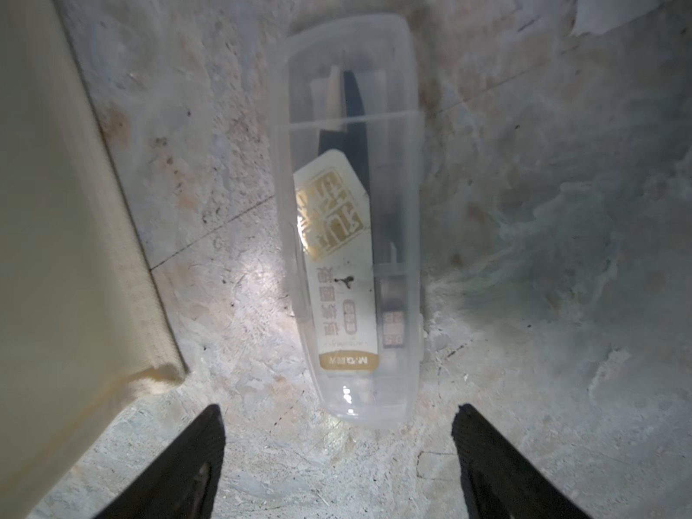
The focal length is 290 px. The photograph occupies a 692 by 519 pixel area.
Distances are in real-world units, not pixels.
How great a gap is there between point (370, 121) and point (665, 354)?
0.147 m

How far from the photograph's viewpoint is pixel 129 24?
91 mm

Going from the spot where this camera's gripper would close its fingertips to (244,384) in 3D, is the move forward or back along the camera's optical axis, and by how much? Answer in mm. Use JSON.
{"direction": "forward", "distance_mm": 41}

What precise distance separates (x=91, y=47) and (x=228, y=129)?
5.1cm

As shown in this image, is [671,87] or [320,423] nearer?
[671,87]

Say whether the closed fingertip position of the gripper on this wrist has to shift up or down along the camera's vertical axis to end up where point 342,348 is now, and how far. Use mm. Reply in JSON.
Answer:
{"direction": "up", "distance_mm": 19}

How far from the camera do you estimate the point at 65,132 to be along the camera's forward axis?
97 millimetres

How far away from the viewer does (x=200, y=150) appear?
10.2 cm

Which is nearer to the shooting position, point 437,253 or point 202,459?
point 202,459

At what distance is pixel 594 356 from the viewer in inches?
5.00

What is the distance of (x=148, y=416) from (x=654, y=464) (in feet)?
0.817

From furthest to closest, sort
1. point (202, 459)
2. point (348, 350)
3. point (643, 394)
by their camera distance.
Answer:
1. point (643, 394)
2. point (348, 350)
3. point (202, 459)

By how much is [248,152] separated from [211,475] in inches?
3.93

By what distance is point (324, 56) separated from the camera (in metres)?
0.092

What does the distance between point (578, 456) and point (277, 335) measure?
0.154m

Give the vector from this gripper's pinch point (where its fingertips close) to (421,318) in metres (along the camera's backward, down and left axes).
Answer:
(-0.022, -0.028, -0.034)

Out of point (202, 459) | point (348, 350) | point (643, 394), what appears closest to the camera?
point (202, 459)

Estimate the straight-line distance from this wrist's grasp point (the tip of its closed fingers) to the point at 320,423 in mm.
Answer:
55

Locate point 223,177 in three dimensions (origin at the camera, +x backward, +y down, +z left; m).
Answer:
(-0.105, -0.028, 0.045)

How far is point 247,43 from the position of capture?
9.1cm

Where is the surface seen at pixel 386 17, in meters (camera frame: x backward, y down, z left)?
(-0.089, -0.069, -0.012)

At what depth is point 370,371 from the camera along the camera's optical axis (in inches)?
4.42

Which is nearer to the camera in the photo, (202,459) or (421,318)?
(202,459)

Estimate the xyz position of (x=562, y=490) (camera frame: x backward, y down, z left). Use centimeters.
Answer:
(-15.5, 10.9, -10.9)

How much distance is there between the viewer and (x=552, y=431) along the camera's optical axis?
0.142 meters

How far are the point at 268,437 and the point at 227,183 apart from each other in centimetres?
12.0

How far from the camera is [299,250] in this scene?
96 mm
